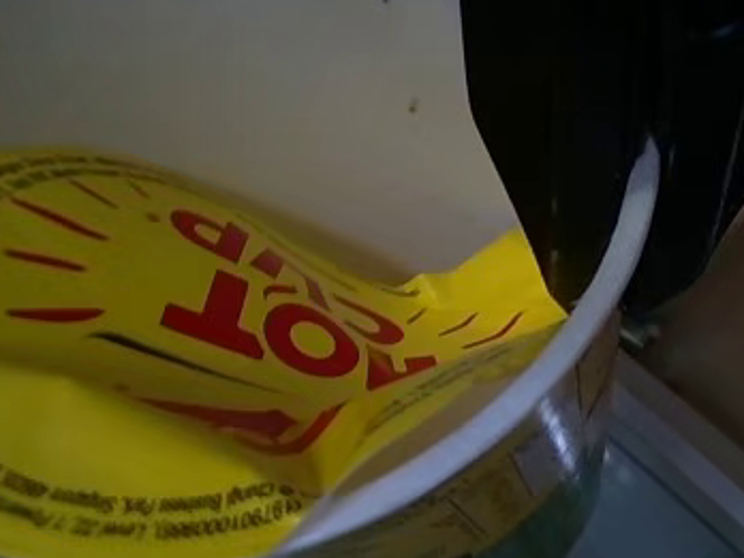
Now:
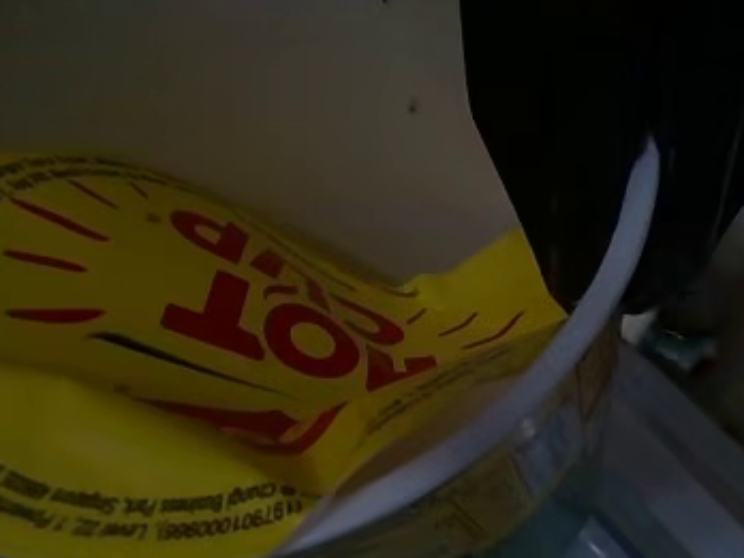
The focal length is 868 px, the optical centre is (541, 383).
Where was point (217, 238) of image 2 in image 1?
on the gripper
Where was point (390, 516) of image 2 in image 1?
on the gripper
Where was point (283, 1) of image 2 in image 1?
moved
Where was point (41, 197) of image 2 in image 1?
on the gripper
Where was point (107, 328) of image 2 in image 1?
on the gripper
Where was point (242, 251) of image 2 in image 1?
on the gripper
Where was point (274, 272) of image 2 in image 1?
on the gripper
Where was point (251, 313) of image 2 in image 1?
on the gripper
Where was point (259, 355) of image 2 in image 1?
on the gripper
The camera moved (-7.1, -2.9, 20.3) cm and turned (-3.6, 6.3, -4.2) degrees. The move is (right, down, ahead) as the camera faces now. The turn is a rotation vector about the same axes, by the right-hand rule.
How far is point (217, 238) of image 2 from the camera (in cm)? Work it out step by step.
In image 1: it moves with the camera, so can't triangulate
Estimated depth ≈ 11.6 cm
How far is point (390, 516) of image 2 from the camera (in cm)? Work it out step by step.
In image 1: it moves with the camera, so can't triangulate
Estimated depth ≈ 6.9 cm
